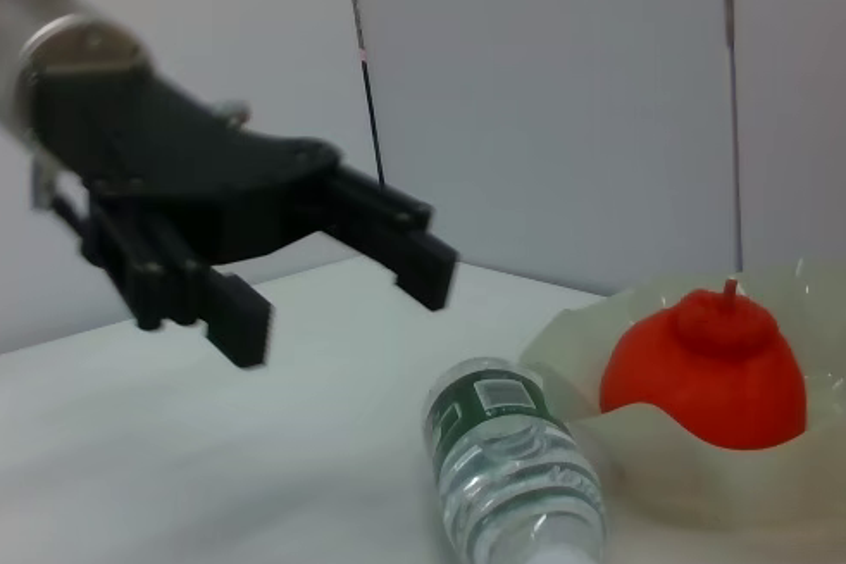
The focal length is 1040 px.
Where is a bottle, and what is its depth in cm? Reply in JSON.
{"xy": [524, 513], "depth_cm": 36.0}
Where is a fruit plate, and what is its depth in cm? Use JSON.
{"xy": [838, 314], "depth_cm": 51.9}
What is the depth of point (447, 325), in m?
0.73
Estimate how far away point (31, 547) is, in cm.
49.7
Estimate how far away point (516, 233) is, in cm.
81.0
